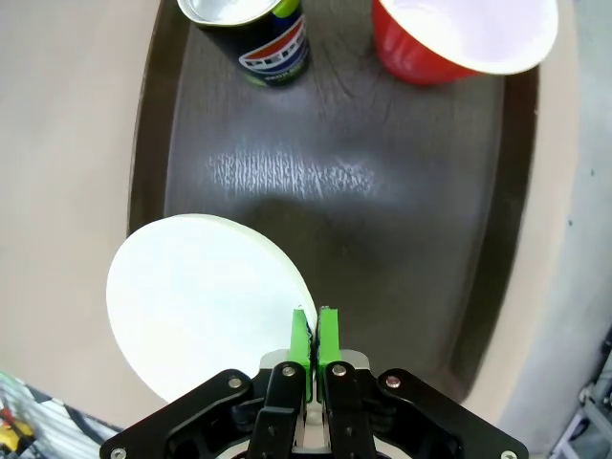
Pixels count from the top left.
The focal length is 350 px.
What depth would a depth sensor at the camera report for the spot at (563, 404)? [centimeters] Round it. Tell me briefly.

I'd estimate 131 centimetres.

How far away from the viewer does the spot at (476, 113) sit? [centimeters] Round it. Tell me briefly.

Depth: 23 centimetres.

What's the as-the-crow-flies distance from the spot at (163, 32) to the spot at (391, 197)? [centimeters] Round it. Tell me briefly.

About 21 centimetres apart.

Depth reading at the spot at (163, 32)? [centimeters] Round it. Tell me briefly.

21 centimetres.

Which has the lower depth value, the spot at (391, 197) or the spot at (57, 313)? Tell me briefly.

The spot at (391, 197) is nearer.

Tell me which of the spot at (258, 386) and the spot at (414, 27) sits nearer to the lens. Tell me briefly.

The spot at (258, 386) is nearer the lens.

